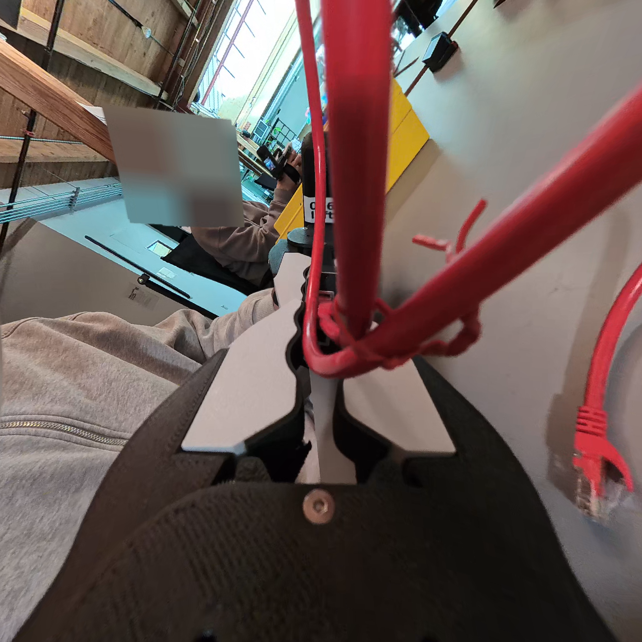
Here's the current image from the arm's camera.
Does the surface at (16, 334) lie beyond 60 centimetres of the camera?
nope
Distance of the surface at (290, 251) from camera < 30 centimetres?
yep
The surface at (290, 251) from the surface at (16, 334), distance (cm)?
32
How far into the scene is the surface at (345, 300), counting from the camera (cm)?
6
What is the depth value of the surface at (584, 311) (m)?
0.14
